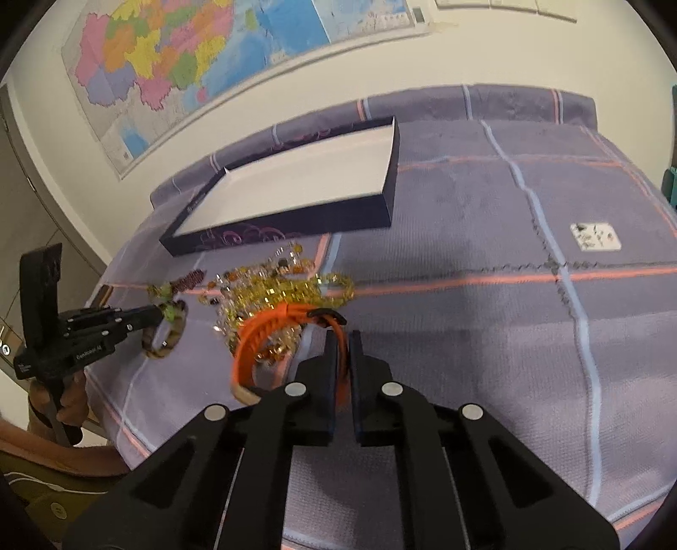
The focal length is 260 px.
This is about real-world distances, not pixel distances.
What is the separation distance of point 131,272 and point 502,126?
0.606 meters

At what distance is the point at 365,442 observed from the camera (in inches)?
2.55

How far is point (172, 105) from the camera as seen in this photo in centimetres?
39.8

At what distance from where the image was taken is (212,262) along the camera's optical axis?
25.3 cm

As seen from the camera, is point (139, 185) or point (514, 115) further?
point (139, 185)

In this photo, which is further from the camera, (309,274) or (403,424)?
(309,274)

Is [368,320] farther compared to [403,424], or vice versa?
[368,320]

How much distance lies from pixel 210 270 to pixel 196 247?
57 mm

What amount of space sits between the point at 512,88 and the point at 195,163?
26.19 inches

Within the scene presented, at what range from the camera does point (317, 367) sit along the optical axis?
92 millimetres

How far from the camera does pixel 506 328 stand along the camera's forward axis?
0.366 ft

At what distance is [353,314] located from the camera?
15.3 cm

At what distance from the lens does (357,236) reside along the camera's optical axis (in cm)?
19.8

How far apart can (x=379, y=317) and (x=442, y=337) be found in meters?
0.038

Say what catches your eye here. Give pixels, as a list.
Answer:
- wall map (190, 50)
- watch strap (271, 334)

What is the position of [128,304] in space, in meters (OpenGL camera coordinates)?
(-0.299, -0.045, -0.273)

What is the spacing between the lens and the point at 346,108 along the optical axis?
36.4 cm

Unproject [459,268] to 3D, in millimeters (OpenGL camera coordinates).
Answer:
(72, 3, -146)
